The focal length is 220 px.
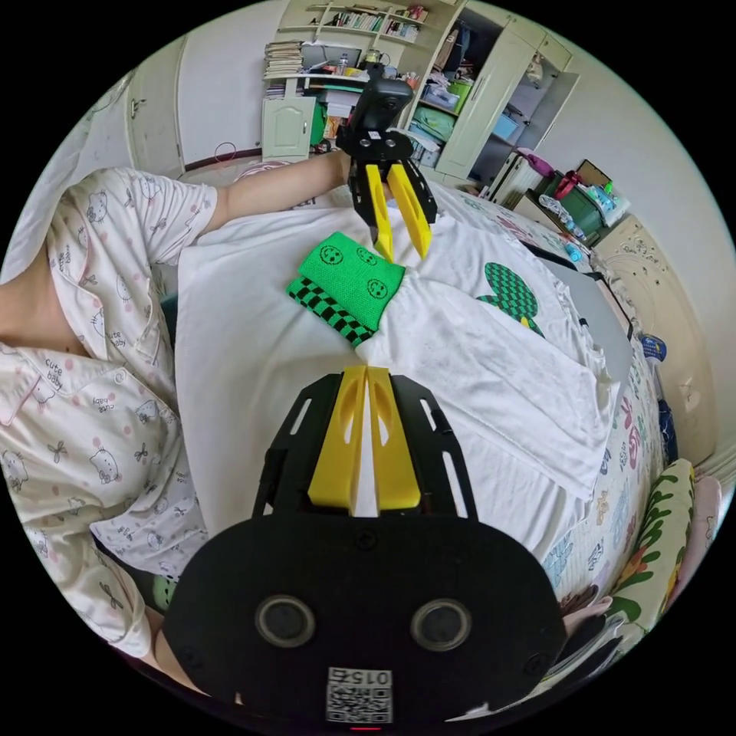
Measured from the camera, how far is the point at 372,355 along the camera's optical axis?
0.20 m

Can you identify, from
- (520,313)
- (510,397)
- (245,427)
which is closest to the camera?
(245,427)

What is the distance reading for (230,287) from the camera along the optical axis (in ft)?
0.72

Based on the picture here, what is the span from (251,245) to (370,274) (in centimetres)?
18.4

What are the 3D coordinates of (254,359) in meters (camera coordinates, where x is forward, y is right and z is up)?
(0.194, -0.110, 0.013)

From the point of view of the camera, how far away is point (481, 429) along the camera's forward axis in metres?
0.21

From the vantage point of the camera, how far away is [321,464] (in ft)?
0.22

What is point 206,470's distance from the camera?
0.15 metres

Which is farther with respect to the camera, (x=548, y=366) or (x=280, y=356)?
(x=548, y=366)

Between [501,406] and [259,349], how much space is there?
0.912ft

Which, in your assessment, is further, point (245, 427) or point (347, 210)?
point (347, 210)

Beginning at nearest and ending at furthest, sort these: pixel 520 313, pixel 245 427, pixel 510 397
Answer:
pixel 245 427 → pixel 510 397 → pixel 520 313

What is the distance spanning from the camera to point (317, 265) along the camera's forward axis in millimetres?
203

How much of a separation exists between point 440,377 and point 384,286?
0.12m

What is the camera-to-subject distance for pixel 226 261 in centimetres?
23.2

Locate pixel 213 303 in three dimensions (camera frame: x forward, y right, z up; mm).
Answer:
(208, -181, 81)

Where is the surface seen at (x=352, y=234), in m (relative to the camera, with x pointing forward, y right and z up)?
(0.302, -0.025, 0.217)

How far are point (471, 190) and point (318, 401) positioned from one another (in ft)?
10.13

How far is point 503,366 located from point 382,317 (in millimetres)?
172

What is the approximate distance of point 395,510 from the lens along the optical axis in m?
0.06

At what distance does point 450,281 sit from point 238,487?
373 mm

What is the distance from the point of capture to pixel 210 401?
0.563ft

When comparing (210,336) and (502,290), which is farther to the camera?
(502,290)
